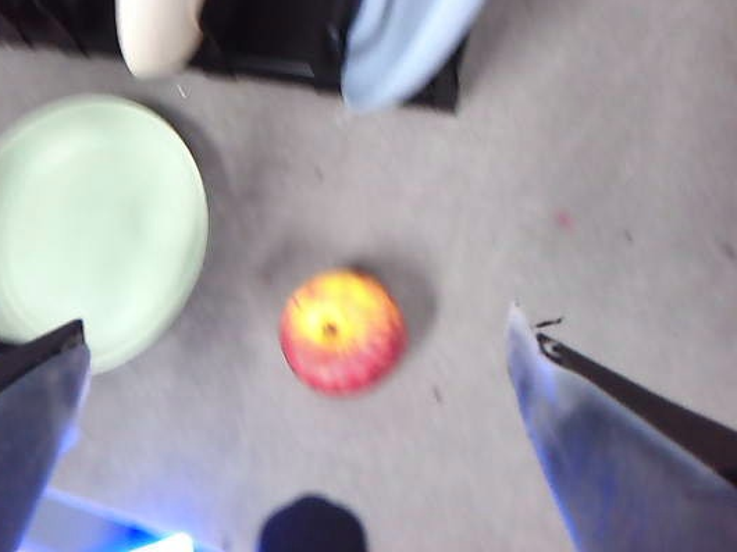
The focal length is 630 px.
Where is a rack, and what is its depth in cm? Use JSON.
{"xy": [266, 10], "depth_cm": 46.2}
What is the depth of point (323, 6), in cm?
45.1
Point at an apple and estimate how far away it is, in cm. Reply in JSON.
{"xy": [344, 333], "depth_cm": 34.4}
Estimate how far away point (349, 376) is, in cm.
33.9
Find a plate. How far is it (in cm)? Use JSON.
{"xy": [81, 225], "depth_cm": 47.0}
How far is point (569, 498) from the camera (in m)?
0.107
